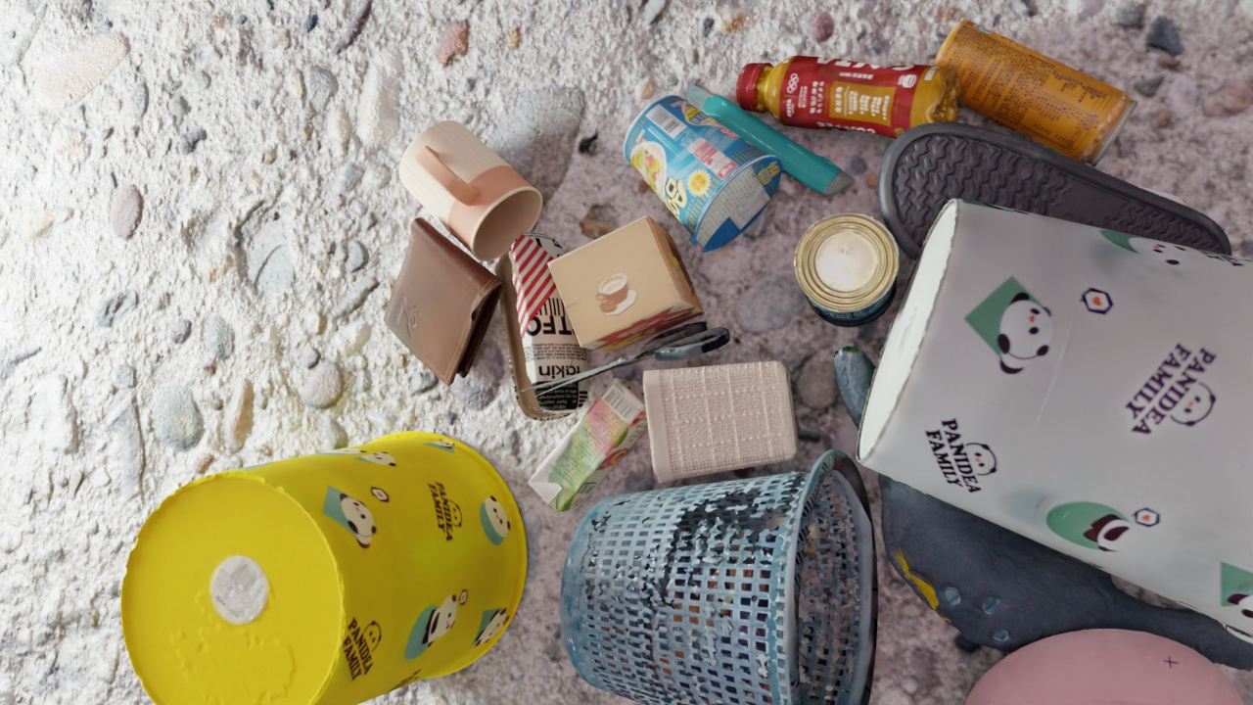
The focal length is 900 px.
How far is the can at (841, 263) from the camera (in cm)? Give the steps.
Opposite edges: (846, 213), (846, 326)
Physical size ≈ 8.8 cm
Size in the image = 326 - 213 = 113 px
Depth = focal length × physical size / size in the image = 900 × 8.8 / 113 = 70.1 cm
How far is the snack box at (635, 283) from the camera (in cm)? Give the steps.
Opposite edges: (565, 311), (684, 262)
Physical size ≈ 10.8 cm
Size in the image = √((684 - 565)² + (311 - 262)²) = 129 px
Depth = focal length × physical size / size in the image = 900 × 10.8 / 129 = 75.3 cm
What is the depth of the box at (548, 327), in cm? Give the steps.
Opposite edges: (527, 234), (559, 418)
Physical size ≈ 16.7 cm
Size in the image = √((559 - 527)² + (418 - 234)²) = 187 px
Depth = focal length × physical size / size in the image = 900 × 16.7 / 187 = 80.4 cm
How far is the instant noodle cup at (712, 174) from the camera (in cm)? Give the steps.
Opposite edges: (628, 129), (761, 213)
Physical size ≈ 13.2 cm
Size in the image = √((761 - 628)² + (213 - 129)²) = 157 px
Depth = focal length × physical size / size in the image = 900 × 13.2 / 157 = 75.7 cm
